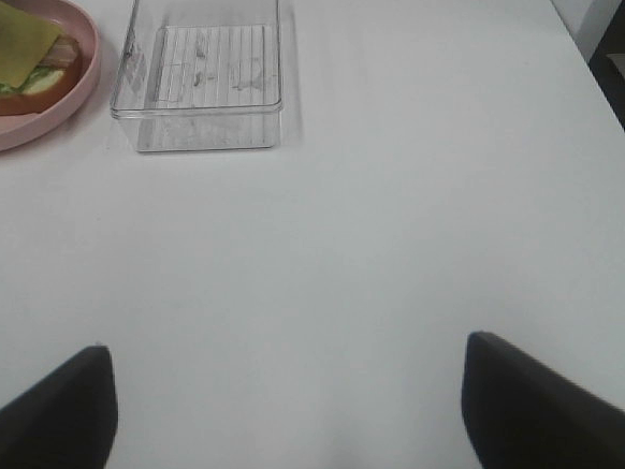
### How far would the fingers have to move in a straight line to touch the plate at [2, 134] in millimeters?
390 mm

